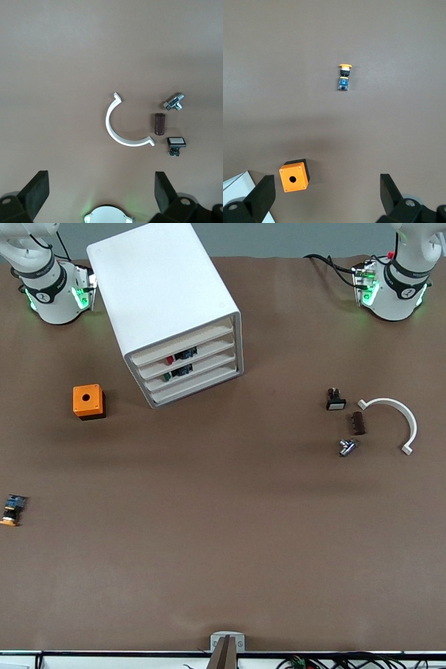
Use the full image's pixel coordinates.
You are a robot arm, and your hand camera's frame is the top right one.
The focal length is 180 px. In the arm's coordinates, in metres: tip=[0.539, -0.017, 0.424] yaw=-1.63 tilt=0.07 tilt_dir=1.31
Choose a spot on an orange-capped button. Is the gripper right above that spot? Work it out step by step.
Orange-capped button: at (343, 76)
Where the gripper would land: (343, 117)
Offset right in the picture ≈ 0.005 m
Offset up in the picture ≈ 0.125 m
Picture right, in the arm's axes = (cos(yaw), sin(yaw)) = (cos(-1.63), sin(-1.63)) = (-0.059, -0.998)
Picture up, in the arm's axes = (-sin(yaw), cos(yaw)) = (0.998, -0.059)
Move = offset right * picture right + offset up * picture up = 0.005 * (-0.059, -0.998) + 0.125 * (0.998, -0.059) = (0.124, -0.012) m
Goal = tip + move = (0.539, -0.017) + (0.124, -0.012) = (0.663, -0.029) m
Distance to move = sqrt(0.124^2 + (-0.012)^2) = 0.125 m
Lined up (within 0.02 m)? 0.125 >= 0.02, so no
